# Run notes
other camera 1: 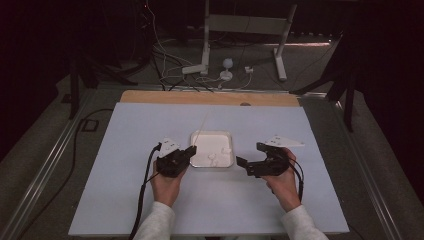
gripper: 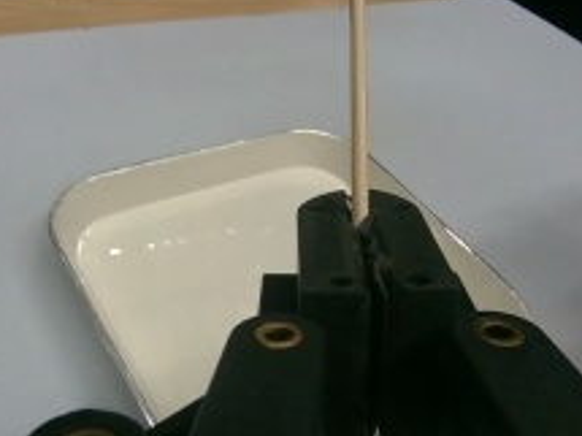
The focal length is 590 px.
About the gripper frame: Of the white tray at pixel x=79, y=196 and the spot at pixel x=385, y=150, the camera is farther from the spot at pixel x=385, y=150.
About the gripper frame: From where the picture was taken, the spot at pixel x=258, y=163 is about 282 millimetres away.
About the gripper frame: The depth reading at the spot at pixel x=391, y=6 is 485 millimetres.
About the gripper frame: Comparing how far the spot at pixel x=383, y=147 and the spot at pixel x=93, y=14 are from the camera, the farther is the spot at pixel x=93, y=14.
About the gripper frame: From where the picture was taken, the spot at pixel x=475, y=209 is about 305 millimetres away.
